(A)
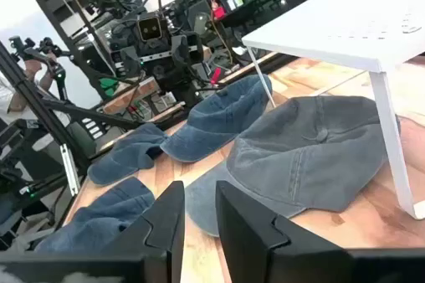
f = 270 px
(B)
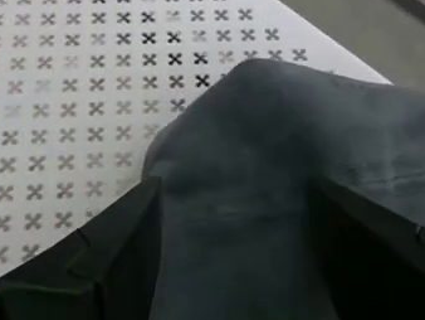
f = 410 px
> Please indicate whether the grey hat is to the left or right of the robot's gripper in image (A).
right
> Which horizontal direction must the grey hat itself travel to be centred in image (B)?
left
